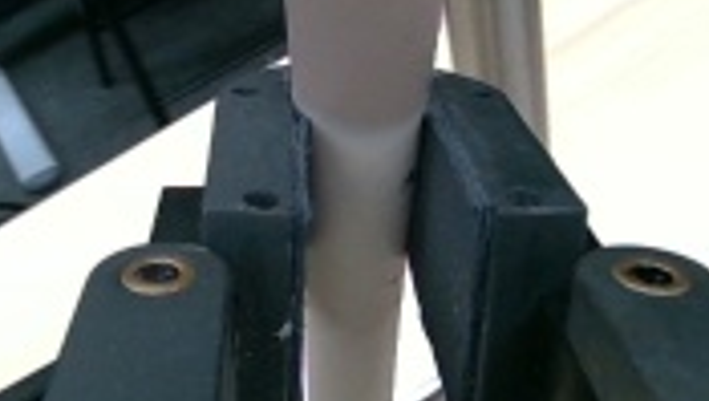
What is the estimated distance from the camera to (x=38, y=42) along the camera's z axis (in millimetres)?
1876

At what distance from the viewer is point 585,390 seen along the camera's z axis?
0.263 feet

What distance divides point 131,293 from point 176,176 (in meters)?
0.45

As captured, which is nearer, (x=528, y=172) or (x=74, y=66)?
(x=528, y=172)

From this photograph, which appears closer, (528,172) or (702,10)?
(528,172)

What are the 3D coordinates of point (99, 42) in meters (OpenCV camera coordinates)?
(-0.529, -0.328, 1.772)

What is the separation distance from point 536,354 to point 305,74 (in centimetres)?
3.6

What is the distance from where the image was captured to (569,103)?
1.625ft

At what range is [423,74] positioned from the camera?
0.09m

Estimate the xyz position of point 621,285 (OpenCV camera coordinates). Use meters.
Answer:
(0.022, 0.007, 0.076)

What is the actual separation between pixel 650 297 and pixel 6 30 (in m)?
2.07

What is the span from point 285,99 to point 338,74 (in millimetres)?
13

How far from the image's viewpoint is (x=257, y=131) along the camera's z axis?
3.70 inches

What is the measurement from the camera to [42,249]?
493mm

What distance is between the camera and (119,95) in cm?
169.8

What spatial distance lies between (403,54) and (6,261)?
1.489ft

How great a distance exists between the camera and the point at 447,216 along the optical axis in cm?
9.1

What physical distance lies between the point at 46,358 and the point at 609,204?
11.45 inches

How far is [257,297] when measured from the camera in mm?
83

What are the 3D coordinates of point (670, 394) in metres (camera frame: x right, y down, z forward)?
(0.022, 0.014, 0.064)

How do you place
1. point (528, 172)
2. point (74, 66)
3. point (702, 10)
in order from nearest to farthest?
point (528, 172) < point (702, 10) < point (74, 66)

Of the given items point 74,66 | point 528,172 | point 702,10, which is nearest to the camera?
point 528,172
